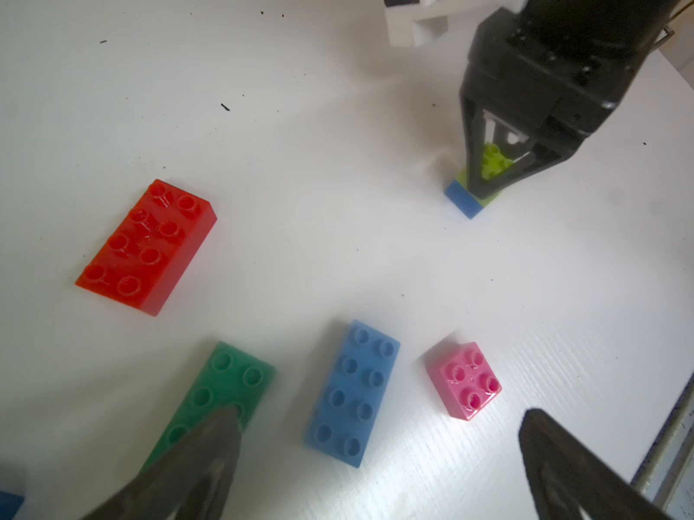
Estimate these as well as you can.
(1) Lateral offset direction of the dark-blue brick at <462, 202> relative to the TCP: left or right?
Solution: Right.
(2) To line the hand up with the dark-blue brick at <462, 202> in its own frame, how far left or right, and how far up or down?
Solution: Right: 6.7 cm / up: 2.1 cm.
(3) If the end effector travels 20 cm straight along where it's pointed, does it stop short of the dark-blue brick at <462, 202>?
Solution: No.
